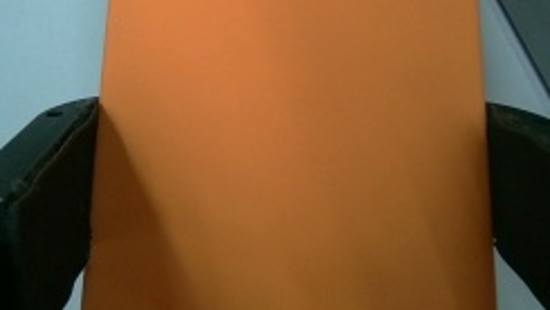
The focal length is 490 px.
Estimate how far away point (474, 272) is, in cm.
7.5
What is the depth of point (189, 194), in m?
0.077
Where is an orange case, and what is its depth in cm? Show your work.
Pixel: (290, 221)
Endpoints: (102, 89), (481, 89)
Apparent size = 481 − 102 = 379 px
Actual size ≈ 6.3 cm
Depth = focal length × actual size / apparent size = 490 × 6.3 / 379 = 8.1 cm
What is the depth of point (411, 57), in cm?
8.1
